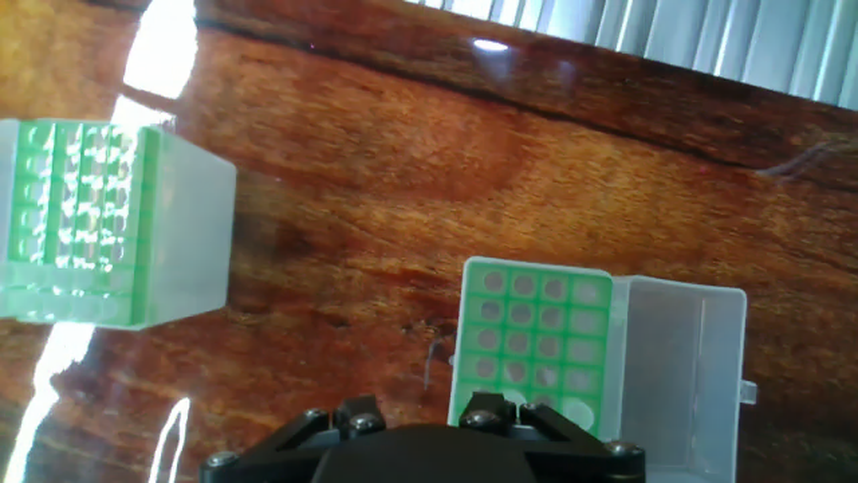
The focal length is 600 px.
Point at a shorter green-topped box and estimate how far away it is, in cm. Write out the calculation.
Pixel: (117, 195)
Opposite edges: (108, 326), (119, 125)
Size in pixels = √((119 − 108)² + (326 − 125)²) = 201 px
Real size ≈ 12.0 cm
Depth = focal length × real size ÷ size in pixels = 600 × 12.0 ÷ 201 = 35.8 cm
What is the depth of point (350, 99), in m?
0.50
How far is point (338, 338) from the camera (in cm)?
49.2
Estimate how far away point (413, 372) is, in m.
0.49
